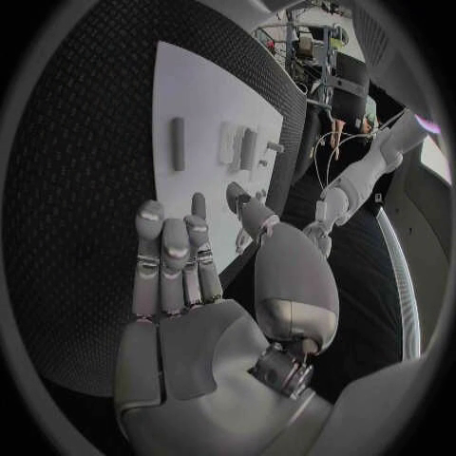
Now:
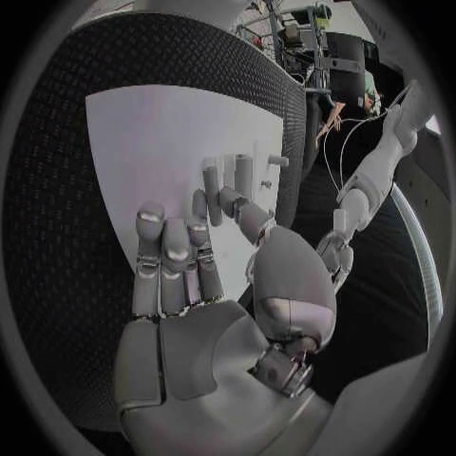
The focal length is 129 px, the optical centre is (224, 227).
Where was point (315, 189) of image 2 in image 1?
[305, 196]
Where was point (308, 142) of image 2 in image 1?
[303, 150]
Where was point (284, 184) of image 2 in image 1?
[277, 175]
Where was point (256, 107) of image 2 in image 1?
[263, 100]
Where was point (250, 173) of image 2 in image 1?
[253, 144]
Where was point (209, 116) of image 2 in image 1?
[230, 94]
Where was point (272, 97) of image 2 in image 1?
[277, 96]
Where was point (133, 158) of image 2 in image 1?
[178, 99]
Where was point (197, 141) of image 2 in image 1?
[219, 108]
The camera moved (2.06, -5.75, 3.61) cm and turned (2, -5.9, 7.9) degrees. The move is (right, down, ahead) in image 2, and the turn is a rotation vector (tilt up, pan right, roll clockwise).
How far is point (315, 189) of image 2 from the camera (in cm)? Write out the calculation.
Match in image 1: (305, 196)
Lens distortion: too large to triangulate
Estimated depth ≈ 164.7 cm
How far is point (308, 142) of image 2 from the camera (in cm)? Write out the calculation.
Match in image 1: (303, 150)
Lens distortion: too large to triangulate
Estimated depth ≈ 106.4 cm
